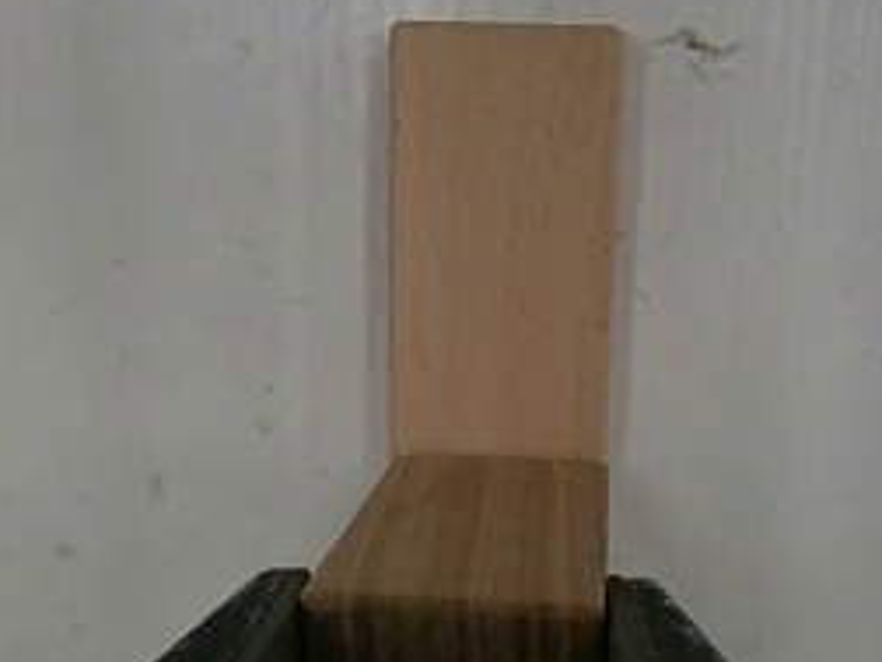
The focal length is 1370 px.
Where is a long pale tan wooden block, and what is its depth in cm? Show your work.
Pixel: (502, 110)
Edge pixels: (505, 26), (505, 453)
Span in the image = 453 − 26 = 427 px
True span ≈ 5.6 cm
Depth = focal length × true span / span in the image = 1370 × 5.6 / 427 = 18.0 cm
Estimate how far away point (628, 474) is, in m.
0.20
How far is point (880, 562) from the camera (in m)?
0.20
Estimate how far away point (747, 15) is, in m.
0.18
